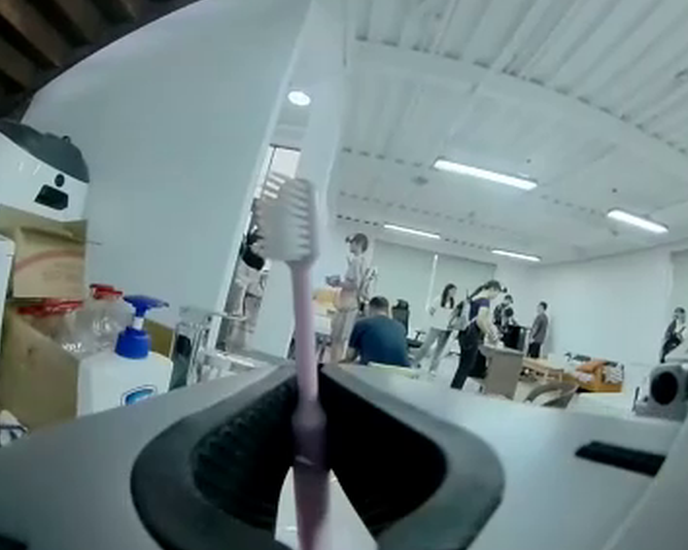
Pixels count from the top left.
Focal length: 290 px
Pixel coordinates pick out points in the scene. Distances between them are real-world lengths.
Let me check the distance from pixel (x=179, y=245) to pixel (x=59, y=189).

0.56 m

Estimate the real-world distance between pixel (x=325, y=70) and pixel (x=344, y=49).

0.28 m

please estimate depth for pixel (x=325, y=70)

1.91 m

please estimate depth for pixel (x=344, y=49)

1.67 m

